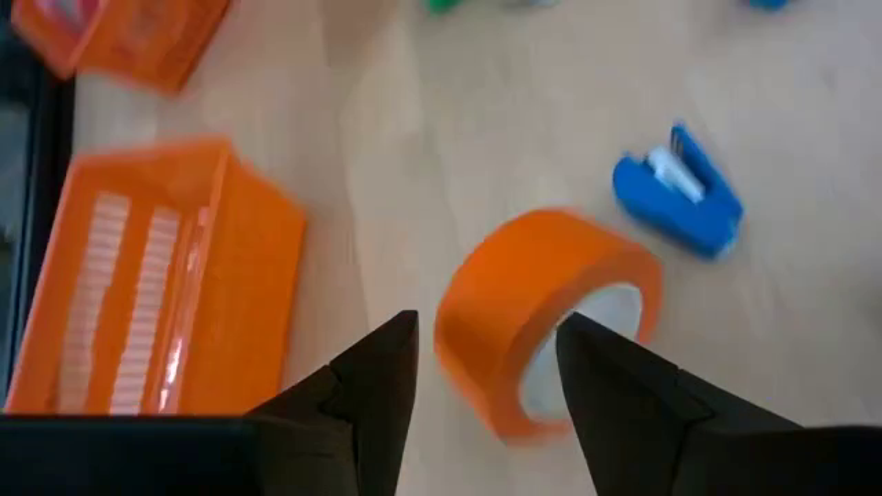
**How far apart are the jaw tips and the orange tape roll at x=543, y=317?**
1.6 cm

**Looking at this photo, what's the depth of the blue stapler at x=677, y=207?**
12.8 cm

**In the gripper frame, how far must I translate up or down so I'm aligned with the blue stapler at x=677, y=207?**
Up 2.4 cm

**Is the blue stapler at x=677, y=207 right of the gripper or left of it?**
Right

